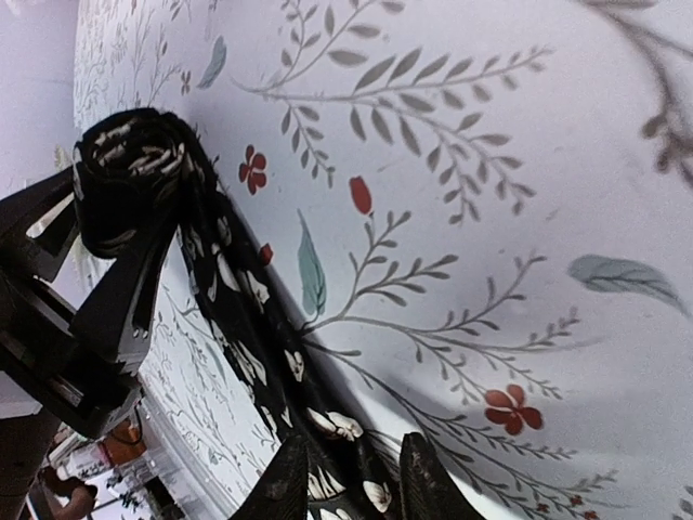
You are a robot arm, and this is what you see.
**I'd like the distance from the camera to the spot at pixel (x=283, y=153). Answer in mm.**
106 millimetres

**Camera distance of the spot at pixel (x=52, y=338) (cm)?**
9.6 centimetres

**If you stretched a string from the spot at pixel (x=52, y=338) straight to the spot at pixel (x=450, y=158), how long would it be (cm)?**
13.2 centimetres

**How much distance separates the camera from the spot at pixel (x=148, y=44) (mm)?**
170 millimetres

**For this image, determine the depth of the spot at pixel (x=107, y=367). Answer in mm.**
122 millimetres

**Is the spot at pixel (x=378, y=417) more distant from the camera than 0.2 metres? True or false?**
false

